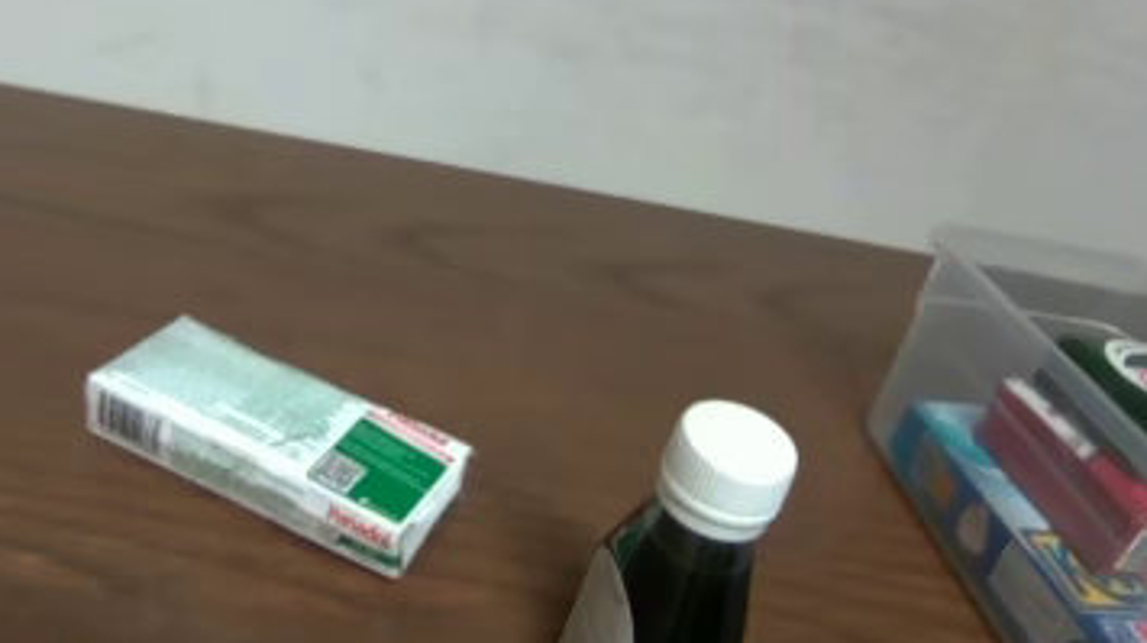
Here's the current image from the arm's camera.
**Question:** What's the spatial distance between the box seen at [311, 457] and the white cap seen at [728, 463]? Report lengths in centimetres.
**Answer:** 14.6 cm

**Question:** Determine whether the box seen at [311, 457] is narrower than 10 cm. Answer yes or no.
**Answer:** yes

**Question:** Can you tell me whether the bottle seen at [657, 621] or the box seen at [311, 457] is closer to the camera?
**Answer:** the bottle

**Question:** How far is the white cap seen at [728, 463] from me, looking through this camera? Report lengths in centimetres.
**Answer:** 24.2 cm

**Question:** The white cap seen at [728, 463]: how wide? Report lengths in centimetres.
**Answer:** 3.0 cm

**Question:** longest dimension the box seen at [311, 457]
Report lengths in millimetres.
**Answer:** 121 mm

